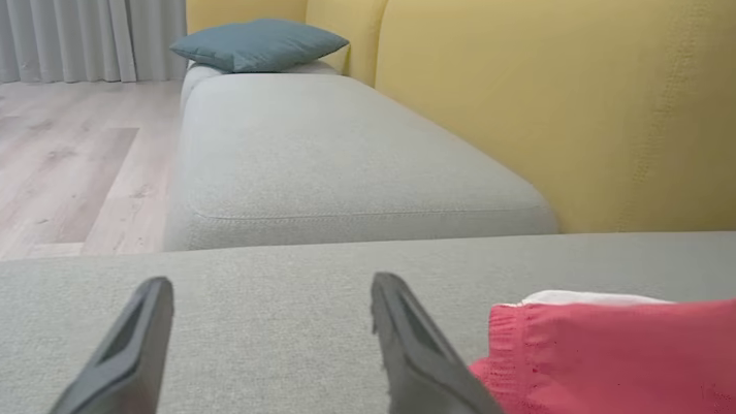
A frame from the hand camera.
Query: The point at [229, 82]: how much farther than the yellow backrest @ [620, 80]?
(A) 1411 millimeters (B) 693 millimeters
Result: (B)
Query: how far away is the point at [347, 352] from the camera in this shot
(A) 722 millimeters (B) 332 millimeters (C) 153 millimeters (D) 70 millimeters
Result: (B)
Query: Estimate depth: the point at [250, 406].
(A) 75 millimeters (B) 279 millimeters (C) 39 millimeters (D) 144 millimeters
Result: (B)
